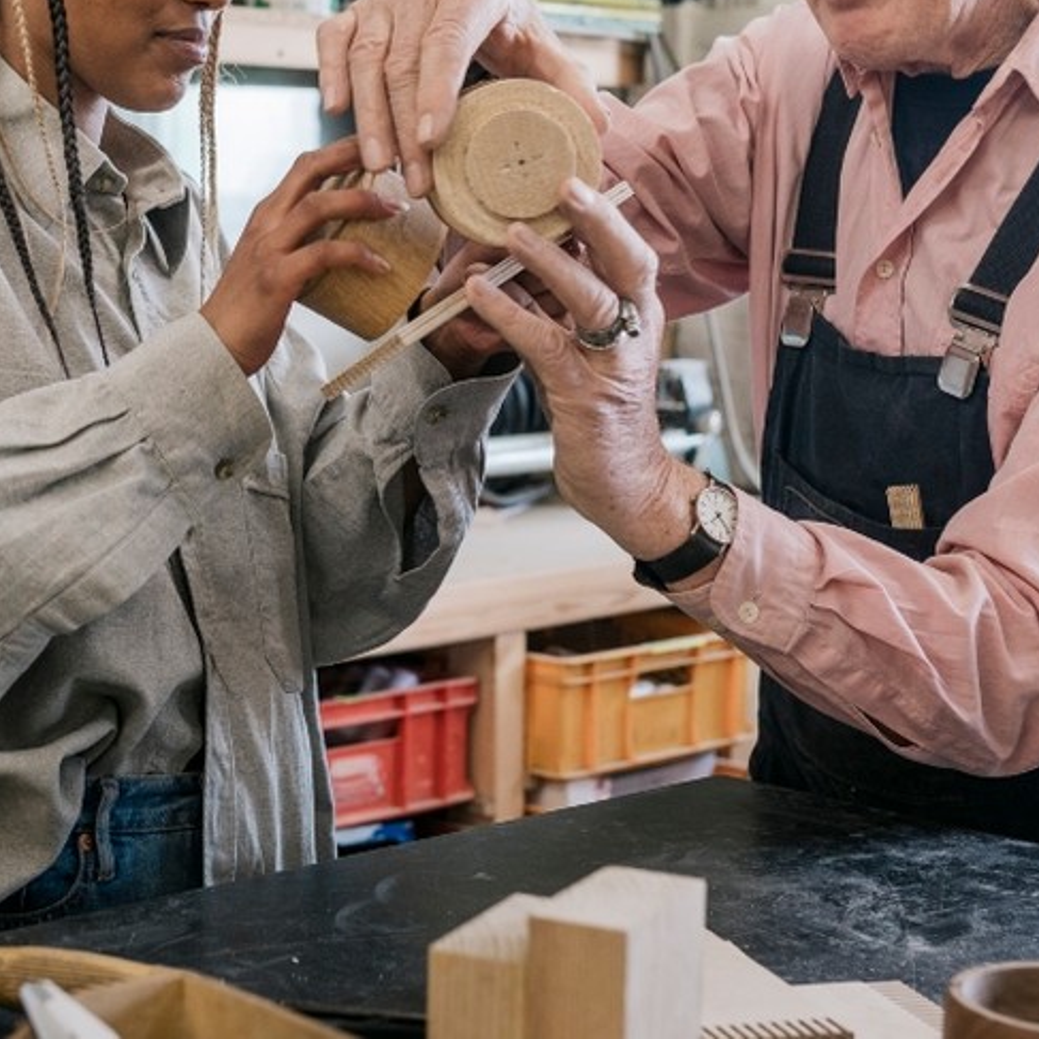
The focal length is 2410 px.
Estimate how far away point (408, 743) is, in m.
3.139
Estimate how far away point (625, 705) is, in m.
3.359
